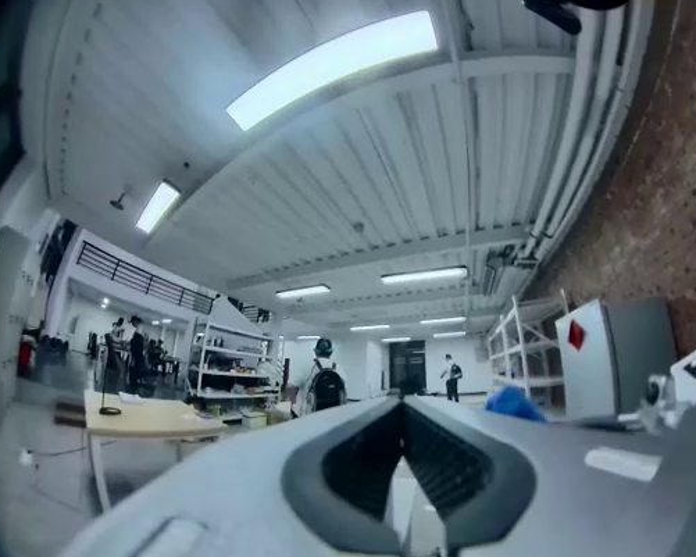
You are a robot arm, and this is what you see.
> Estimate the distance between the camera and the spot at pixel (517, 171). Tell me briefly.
Somewhere near 1.33 meters.
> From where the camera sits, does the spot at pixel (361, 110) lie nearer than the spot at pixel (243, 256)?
yep
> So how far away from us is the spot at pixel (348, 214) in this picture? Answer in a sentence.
I'd say 2.21 meters.
